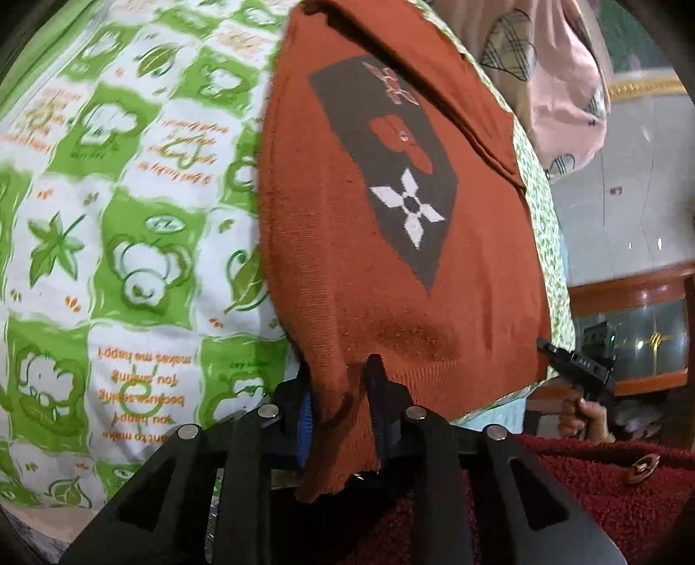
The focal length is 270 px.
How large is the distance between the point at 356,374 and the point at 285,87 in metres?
0.163

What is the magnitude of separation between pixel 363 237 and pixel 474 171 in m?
0.241

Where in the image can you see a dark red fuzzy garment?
(608, 492)

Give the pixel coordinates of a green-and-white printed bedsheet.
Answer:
[108, 196]

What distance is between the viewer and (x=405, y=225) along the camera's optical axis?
0.172 m

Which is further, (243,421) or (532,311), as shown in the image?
(532,311)

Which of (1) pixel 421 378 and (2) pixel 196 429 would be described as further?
(1) pixel 421 378

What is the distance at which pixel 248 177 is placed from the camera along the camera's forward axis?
111mm

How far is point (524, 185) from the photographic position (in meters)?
0.430

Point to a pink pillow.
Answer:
(559,82)

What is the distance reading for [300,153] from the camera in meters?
0.120

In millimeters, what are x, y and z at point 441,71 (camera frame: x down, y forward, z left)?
(-322, 271, -146)

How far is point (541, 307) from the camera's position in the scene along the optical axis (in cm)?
37.0

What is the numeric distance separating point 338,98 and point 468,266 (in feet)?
0.585

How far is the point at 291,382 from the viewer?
94mm

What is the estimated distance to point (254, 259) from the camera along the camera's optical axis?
0.357 feet

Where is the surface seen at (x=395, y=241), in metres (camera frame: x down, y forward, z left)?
(-0.032, 0.163, -0.034)

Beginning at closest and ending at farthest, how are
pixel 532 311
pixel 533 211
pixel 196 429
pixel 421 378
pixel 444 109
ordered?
pixel 196 429, pixel 421 378, pixel 444 109, pixel 532 311, pixel 533 211

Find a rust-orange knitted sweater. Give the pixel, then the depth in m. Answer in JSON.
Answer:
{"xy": [392, 270], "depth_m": 0.157}

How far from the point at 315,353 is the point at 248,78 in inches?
6.02

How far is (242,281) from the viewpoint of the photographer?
0.104m
